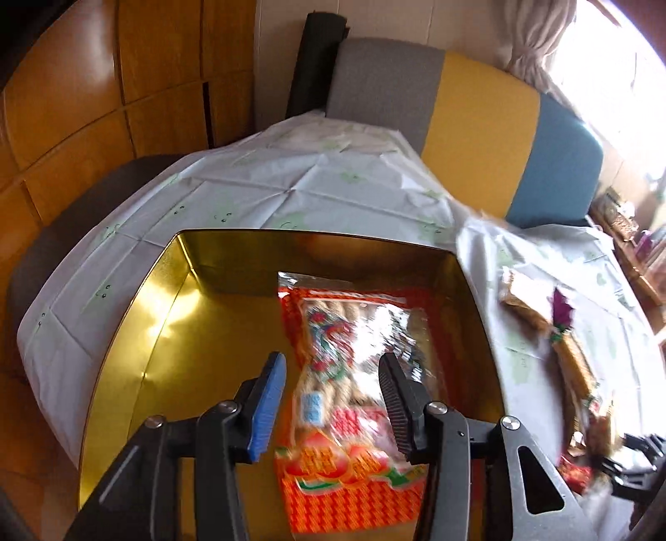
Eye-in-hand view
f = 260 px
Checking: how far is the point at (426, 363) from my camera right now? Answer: 7.4 inches
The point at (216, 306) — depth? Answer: 8.7 inches
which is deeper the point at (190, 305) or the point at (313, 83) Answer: The point at (313, 83)
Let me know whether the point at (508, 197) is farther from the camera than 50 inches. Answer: No
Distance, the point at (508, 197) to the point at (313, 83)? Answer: 33.2 inches
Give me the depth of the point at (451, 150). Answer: 27.6 inches
